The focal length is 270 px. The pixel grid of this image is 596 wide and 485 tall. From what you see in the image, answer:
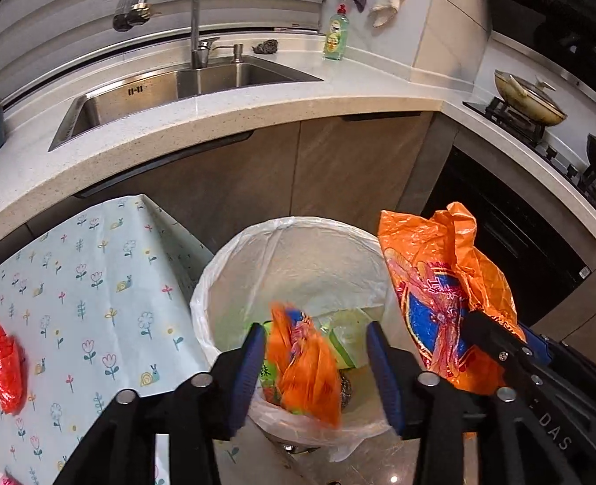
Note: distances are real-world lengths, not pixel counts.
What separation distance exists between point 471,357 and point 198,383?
148mm

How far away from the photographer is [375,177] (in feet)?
2.48

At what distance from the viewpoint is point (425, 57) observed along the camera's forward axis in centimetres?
67.0

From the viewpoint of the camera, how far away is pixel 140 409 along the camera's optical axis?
0.203 ft

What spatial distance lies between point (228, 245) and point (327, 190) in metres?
0.43

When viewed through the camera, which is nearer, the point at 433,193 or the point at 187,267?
the point at 187,267

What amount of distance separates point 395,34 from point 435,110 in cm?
31.6

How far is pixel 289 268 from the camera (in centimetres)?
36.7

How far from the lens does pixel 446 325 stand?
140mm

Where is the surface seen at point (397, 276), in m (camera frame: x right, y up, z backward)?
(0.061, -0.021, -0.158)

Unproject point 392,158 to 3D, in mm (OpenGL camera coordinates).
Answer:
(277, 252, -742)

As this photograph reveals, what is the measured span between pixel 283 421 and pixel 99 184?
368mm

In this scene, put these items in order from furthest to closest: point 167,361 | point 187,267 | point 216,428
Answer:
point 187,267 > point 167,361 > point 216,428

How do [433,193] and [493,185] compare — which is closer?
[493,185]

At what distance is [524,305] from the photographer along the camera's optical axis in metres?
0.65

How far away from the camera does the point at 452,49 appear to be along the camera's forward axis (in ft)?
2.30

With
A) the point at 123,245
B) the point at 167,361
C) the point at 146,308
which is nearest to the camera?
the point at 167,361

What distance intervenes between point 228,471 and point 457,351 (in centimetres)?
17.1

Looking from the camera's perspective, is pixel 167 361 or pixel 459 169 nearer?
pixel 167 361

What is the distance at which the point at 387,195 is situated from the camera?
0.88 meters

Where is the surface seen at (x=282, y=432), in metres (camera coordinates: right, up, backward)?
(-0.013, -0.138, -0.162)

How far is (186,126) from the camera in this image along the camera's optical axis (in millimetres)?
334

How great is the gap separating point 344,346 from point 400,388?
0.24m
